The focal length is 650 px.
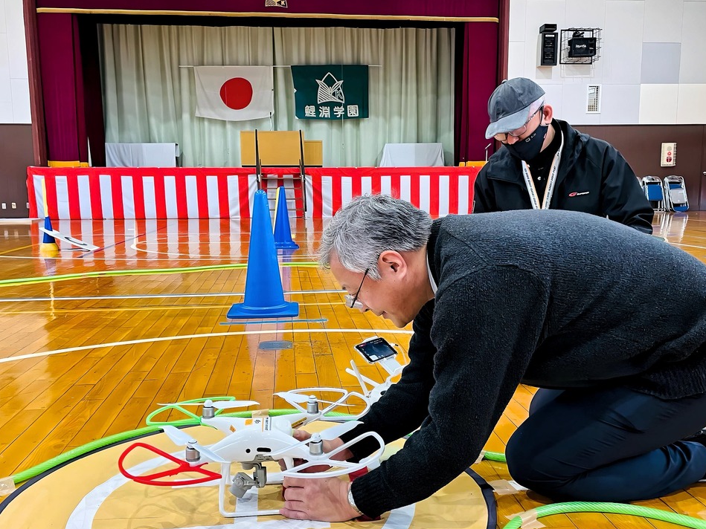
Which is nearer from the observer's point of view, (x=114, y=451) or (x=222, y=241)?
(x=114, y=451)

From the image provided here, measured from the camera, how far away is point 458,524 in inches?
62.0

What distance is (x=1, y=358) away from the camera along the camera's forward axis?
310 centimetres

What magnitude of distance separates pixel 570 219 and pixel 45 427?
186cm

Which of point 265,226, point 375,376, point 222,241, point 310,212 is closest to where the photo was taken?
point 375,376

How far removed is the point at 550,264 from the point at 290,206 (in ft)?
37.4

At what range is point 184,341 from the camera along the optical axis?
3.43 m

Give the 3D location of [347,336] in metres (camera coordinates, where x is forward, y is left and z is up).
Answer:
(3.53, 0.03, -0.39)

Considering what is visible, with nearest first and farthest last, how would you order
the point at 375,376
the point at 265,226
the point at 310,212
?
the point at 375,376 < the point at 265,226 < the point at 310,212

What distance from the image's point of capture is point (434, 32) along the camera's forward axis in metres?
15.8

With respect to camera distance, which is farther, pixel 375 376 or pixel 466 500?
pixel 375 376

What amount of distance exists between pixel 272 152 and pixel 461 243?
11.1 m

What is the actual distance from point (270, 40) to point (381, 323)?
1293 cm

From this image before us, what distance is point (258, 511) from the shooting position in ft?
5.31

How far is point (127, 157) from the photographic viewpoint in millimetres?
15143

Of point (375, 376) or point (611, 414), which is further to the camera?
point (375, 376)

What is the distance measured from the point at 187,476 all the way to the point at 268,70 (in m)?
14.4

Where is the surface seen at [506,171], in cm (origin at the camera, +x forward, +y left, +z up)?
(276, -65, 39)

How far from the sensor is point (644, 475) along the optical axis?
166 cm

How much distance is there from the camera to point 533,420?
1.70 m

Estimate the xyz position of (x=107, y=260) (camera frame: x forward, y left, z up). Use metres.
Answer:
(6.53, 2.45, 0.04)

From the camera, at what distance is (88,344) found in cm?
337

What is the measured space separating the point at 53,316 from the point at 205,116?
12.0m
